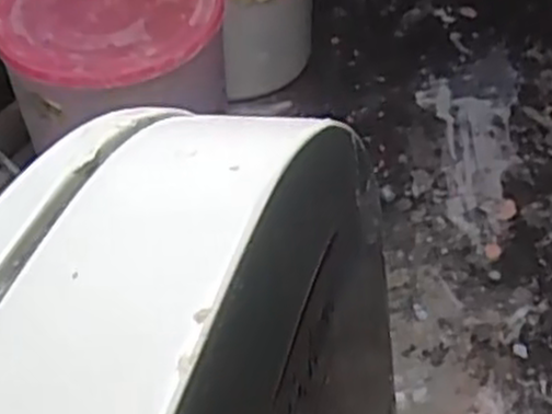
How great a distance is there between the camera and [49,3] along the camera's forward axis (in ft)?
1.999

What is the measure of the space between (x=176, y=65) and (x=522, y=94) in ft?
1.104

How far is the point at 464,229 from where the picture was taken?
2.126ft

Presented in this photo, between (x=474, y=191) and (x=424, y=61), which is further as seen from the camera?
(x=424, y=61)

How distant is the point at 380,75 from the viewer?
31.17 inches

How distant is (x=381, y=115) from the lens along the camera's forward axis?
2.448 ft

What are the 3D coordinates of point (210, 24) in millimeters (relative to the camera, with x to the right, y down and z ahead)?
(-44, -124, 588)

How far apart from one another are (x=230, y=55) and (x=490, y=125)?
22.6cm

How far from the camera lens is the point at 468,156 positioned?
70.5cm

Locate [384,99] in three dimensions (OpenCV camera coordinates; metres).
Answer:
(0.096, -0.095, 0.758)

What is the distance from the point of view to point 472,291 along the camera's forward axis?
23.88 inches

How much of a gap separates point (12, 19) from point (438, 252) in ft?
1.129

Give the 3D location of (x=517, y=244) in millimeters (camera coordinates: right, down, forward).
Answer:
(177, 27, 631)

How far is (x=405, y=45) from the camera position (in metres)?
0.813

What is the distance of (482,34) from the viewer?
0.815 m

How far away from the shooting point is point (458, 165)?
0.699m

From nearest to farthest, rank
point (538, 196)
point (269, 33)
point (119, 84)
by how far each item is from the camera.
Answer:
point (119, 84)
point (538, 196)
point (269, 33)

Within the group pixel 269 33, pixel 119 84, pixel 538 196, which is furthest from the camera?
pixel 269 33

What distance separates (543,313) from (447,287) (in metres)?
0.068

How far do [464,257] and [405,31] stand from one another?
285 mm

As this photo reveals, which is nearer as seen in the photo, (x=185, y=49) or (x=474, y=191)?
(x=185, y=49)

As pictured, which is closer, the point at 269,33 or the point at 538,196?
the point at 538,196

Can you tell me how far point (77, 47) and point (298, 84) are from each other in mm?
253
